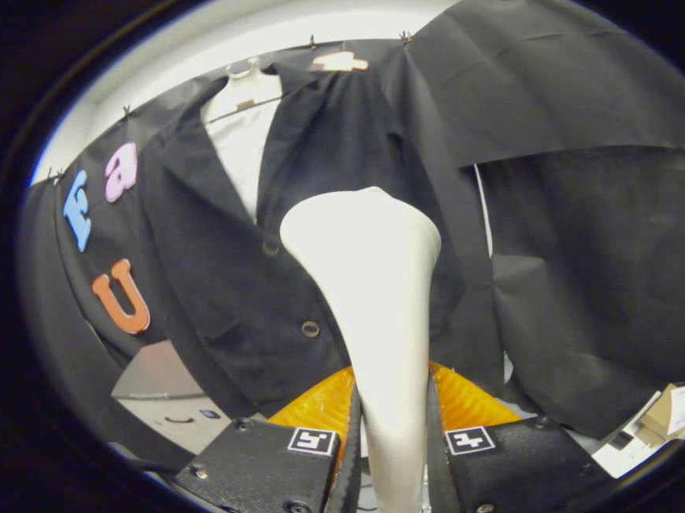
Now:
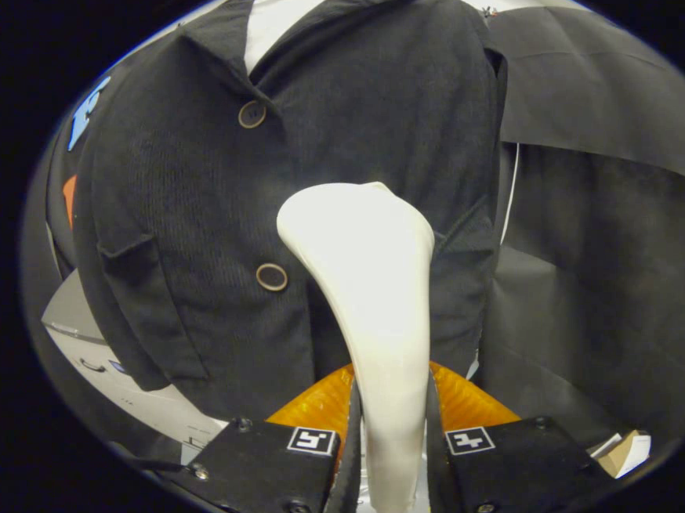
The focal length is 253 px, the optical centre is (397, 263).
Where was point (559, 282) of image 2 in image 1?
[551, 270]
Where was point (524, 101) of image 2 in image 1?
[463, 125]
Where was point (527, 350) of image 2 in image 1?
[548, 337]
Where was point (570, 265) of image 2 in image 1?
[553, 253]
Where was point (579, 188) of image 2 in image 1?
[535, 187]
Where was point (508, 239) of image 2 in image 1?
[496, 249]
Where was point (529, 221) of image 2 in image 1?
[509, 227]
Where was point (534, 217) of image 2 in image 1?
[510, 223]
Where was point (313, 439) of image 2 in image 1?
on the gripper
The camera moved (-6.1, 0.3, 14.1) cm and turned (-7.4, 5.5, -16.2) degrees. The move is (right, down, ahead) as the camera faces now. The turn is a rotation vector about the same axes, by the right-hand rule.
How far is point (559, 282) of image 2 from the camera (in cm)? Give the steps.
In image 1: (551, 270)
Lens distortion: too large to triangulate
Depth ≈ 63.8 cm
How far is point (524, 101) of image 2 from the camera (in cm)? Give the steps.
In image 1: (463, 125)
Lens distortion: too large to triangulate
Depth ≈ 48.8 cm
